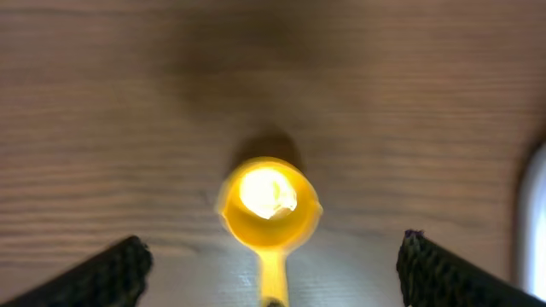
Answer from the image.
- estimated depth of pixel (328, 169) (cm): 21.8
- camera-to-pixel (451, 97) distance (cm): 21.7
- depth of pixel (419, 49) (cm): 21.4
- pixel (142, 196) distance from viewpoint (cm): 21.5
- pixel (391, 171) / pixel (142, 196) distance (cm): 19.6
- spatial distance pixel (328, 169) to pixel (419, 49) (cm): 11.6
